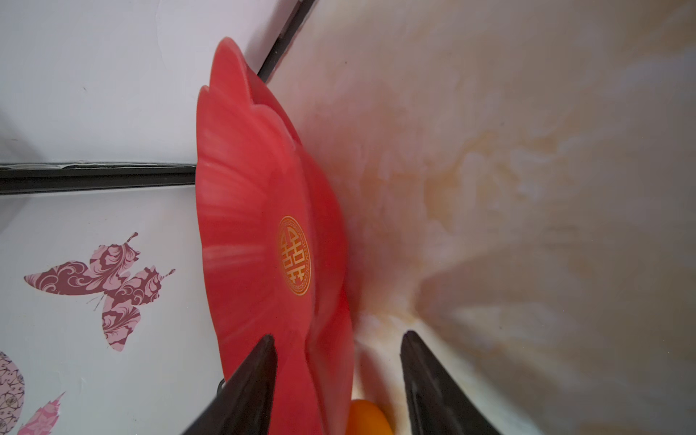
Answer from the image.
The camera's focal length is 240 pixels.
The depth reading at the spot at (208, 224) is 25 centimetres.
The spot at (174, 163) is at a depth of 48 centimetres.
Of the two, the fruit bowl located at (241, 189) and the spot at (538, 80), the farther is the fruit bowl located at (241, 189).
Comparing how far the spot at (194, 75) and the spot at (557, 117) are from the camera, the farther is the spot at (194, 75).
